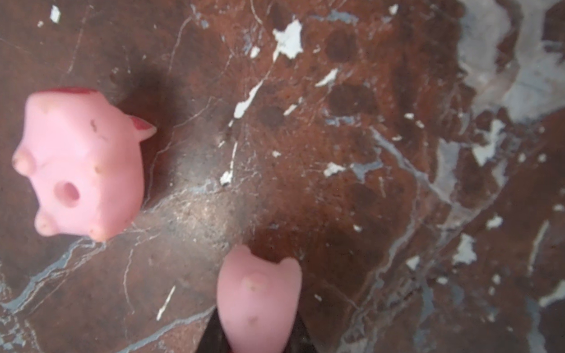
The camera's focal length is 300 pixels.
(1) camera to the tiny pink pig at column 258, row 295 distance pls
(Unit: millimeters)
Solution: 78 millimeters
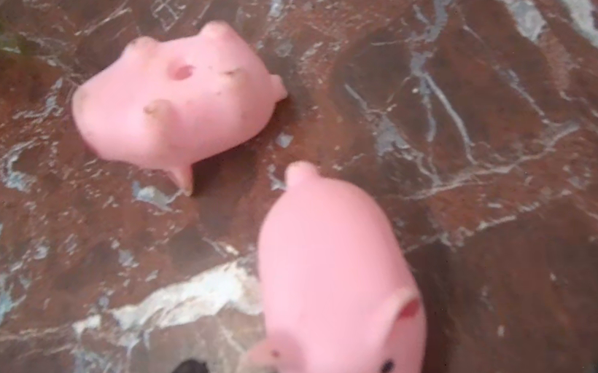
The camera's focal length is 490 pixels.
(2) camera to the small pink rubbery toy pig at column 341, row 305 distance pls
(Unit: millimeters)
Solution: 94 millimeters
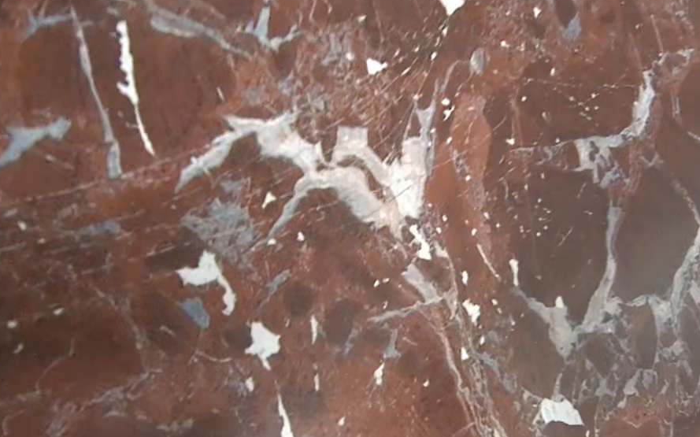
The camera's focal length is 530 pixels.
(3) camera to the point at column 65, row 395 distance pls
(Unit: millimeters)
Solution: 120 millimeters
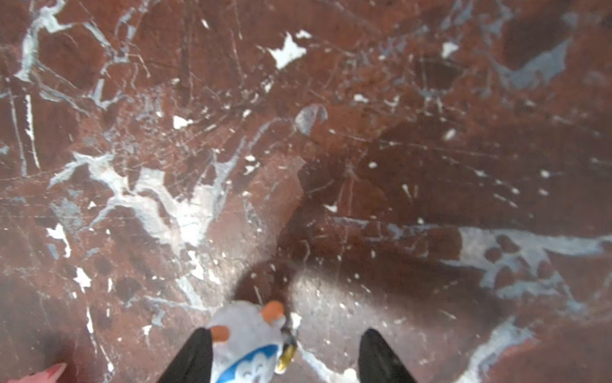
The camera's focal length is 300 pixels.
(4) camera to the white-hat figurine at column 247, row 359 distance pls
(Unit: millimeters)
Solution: 106 millimeters
